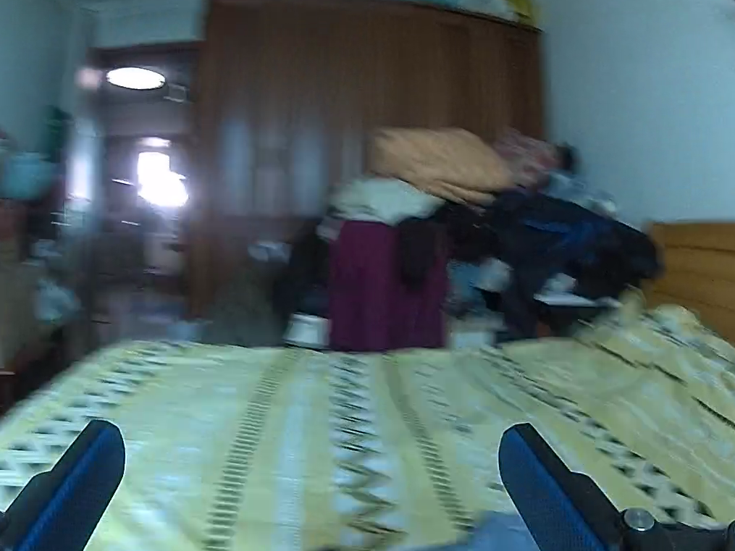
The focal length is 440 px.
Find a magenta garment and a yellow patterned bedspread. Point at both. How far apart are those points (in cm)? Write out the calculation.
Magenta garment: at (375, 313), depth ≈ 164.4 cm
Yellow patterned bedspread: at (263, 457), depth ≈ 69.6 cm
Offset in the image plane ≈ 36.4 cm
Depth offset = 164.4 − 69.6 = 94.8 cm
Distance = √(offset in the image plane² + depth offset²) = √(36.4² + 94.8²) = 101.5 cm
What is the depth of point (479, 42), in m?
2.06
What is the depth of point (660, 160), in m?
1.37
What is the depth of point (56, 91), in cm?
210.6
